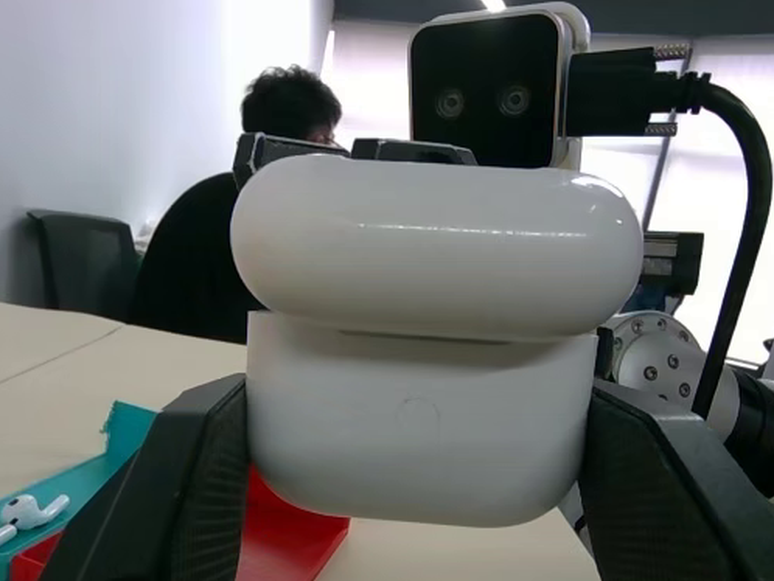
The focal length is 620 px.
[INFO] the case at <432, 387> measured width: 1.9 inches
